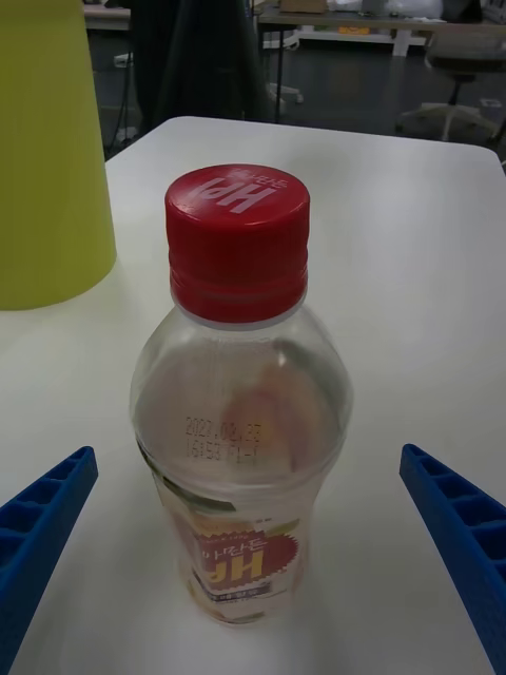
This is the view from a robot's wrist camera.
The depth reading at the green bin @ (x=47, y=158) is 31 cm.
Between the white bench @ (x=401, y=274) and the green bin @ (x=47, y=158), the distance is 34 cm.
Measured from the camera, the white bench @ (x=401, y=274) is 43 cm away.
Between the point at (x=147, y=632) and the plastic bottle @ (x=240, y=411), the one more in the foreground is the plastic bottle @ (x=240, y=411).
